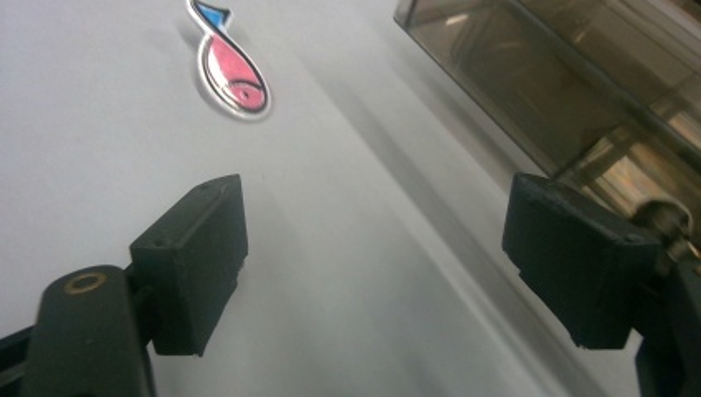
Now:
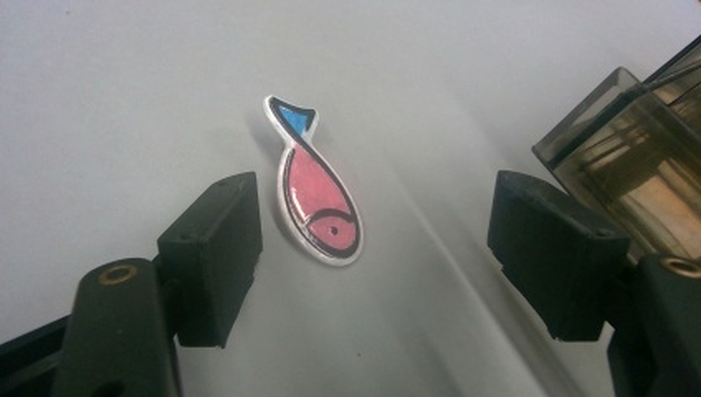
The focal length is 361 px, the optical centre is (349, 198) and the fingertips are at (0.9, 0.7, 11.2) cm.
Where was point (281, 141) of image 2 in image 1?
[201, 31]
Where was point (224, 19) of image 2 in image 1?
out of view
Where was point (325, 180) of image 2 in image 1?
[238, 60]
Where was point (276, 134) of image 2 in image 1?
[197, 26]
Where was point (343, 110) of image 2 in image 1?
[259, 19]
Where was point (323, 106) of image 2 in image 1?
[240, 13]
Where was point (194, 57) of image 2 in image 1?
out of view
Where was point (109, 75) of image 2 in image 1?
out of view
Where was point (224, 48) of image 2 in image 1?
out of view
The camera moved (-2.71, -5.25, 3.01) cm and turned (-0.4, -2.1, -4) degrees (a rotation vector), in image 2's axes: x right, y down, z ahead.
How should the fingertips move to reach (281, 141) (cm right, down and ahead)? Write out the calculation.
In image 1: (201, 31)
Lens distortion: small
Corrected for the turn = (201, 31) rotated by (0.4, 2.1, 4) degrees = (228, 21)
Shift in y = 21 - 141 = -120 px
Pixels from centre = 21 - 198 = -177 px
Depth = (focal length * move down - pixels from centre * move ahead) / shift = (361 * (-5.25) - (-177) * 3.01) / (-120) = (-1895.25 - (-532.77)) / (-120) = -1362.48 / (-120) = 11.4 cm
Right of the camera = (x - centre x) * depth / focal length = (281 - 349) * 11.4 / 361 = -2.1 cm
Down from the camera = (y - centre y) * depth / focal length = (141 - 198) * 11.4 / 361 = -1.8 cm
From the fingertips = (right, down, depth) - fingertips = (-2.1, -1.8, 11.4) - (0.9, 0.7, 11.2) = (-3.0, -2.5, 0.2) cm
Is that point where the fingertips would close? no
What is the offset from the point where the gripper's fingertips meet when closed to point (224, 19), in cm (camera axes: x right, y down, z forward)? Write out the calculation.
In image 1: out of view, so can't triangulate
Estimated depth ~ 14.5 cm
Right of the camera = (x - centre x) * depth / focal length = (224 - 349) * 14.5 / 361 = -5.0 cm
Down from the camera = (y - centre y) * depth / focal length = (19 - 198) * 14.5 / 361 = -7.2 cm
From the fingertips = (right, down, depth) - fingertips = (-5.0, -7.2, 14.5) - (0.9, 0.7, 11.2) = (-5.9, -7.9, 3.3) cm
Is that point where the fingertips would close? no
